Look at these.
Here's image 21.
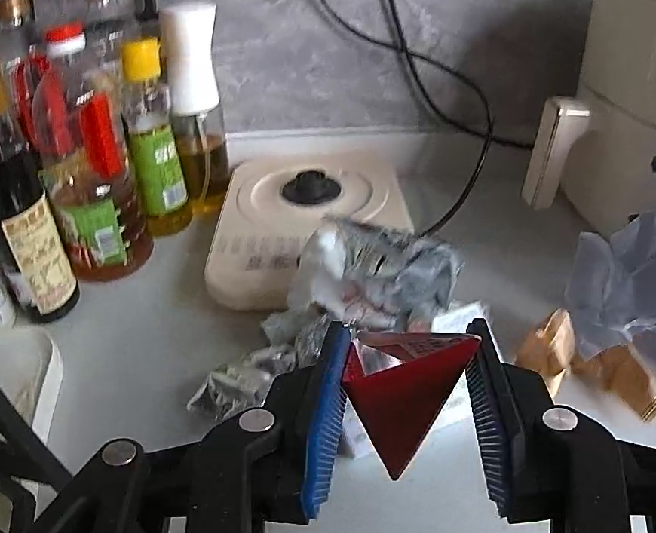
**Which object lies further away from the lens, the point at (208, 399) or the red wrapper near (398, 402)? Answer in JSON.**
{"result": "point at (208, 399)"}

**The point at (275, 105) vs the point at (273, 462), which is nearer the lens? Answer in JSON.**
{"result": "point at (273, 462)"}

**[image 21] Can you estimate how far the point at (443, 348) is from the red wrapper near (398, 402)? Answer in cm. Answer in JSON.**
{"result_cm": 1.7}

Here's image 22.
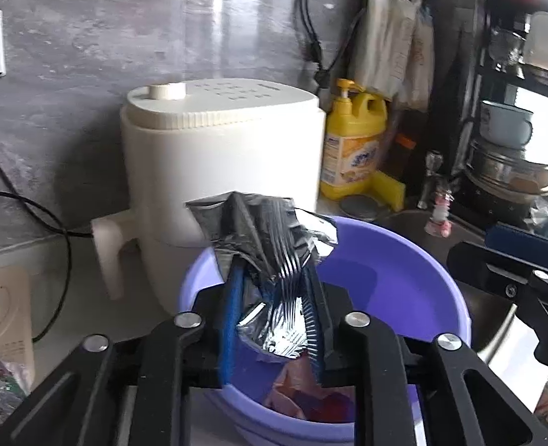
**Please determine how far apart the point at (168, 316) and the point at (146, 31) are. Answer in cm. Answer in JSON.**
{"result_cm": 37.6}

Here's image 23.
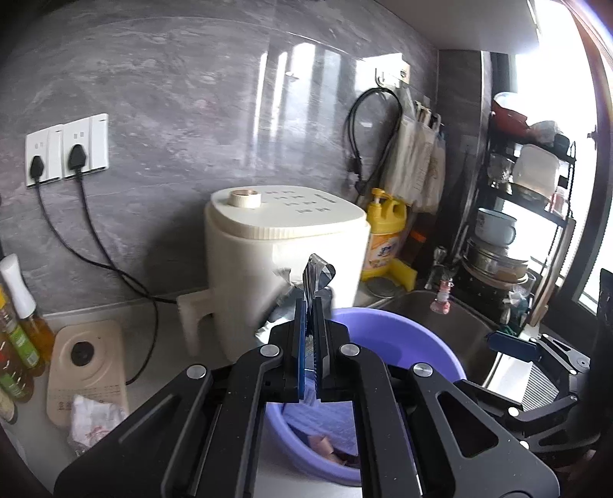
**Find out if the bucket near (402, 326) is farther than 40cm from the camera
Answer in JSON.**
{"result": false}

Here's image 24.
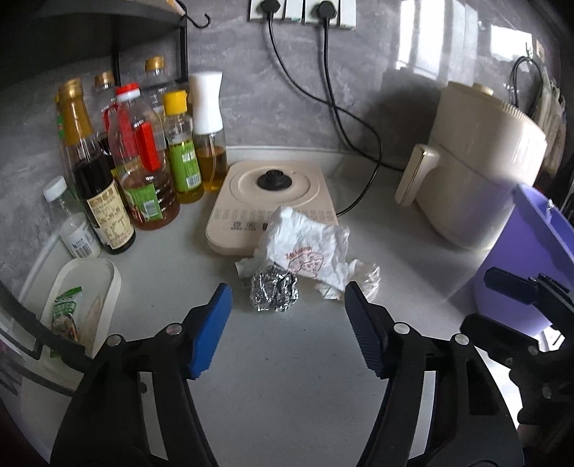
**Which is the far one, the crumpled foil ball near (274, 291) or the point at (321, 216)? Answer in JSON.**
{"result": "point at (321, 216)"}

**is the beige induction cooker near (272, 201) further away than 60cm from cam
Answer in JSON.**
{"result": false}

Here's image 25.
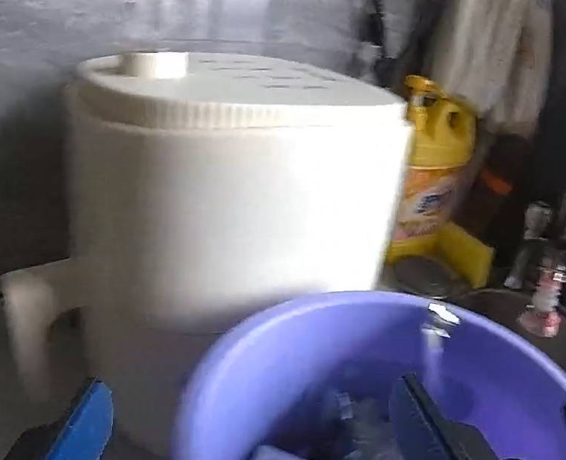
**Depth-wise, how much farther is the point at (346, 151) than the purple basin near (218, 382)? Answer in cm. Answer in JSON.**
{"result_cm": 6.1}

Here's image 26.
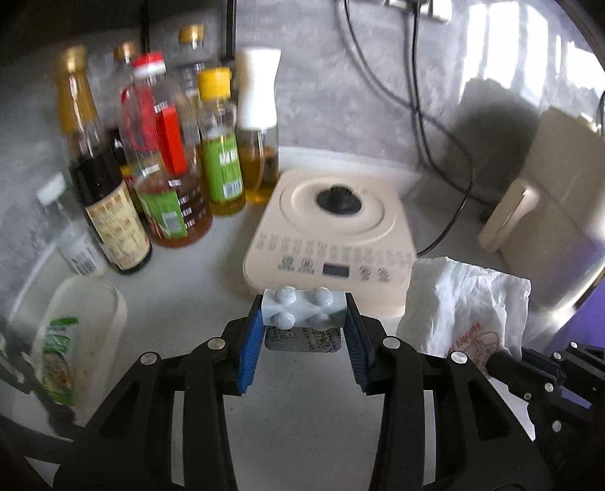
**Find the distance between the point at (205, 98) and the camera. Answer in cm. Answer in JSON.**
{"result_cm": 19.3}

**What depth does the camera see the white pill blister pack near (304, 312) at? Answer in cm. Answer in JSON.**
{"result_cm": 10.4}

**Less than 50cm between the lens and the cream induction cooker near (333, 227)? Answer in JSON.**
{"result": true}

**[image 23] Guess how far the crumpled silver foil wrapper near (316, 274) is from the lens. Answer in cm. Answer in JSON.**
{"result_cm": 13.2}

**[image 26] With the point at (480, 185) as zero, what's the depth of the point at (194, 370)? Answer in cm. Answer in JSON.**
{"result_cm": -25.8}

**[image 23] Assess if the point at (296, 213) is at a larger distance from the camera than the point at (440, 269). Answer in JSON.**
{"result": false}

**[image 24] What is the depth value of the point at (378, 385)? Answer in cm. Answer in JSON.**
{"result_cm": 15.8}

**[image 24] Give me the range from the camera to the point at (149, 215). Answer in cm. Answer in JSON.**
{"result_cm": 27.6}

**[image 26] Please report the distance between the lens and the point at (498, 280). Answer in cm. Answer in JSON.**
{"result_cm": 10.7}

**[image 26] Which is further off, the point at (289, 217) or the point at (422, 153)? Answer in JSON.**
{"result": "point at (422, 153)"}

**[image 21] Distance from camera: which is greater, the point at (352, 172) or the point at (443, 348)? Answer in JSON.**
{"result": "point at (352, 172)"}

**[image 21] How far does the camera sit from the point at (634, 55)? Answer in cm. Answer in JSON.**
{"result_cm": 29.6}

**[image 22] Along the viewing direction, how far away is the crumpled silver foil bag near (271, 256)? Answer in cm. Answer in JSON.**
{"result_cm": 12.0}

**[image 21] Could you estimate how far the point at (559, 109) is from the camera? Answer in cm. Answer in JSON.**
{"result_cm": 34.9}

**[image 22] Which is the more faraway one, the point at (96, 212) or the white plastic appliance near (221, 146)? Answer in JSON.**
{"result": "point at (96, 212)"}

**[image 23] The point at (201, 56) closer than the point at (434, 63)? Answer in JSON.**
{"result": true}

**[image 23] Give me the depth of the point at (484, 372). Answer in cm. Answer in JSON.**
{"result_cm": 35.0}

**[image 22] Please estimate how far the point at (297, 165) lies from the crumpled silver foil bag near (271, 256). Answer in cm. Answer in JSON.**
{"result_cm": 18.1}

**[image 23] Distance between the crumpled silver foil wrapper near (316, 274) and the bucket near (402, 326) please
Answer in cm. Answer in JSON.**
{"result_cm": 17.1}

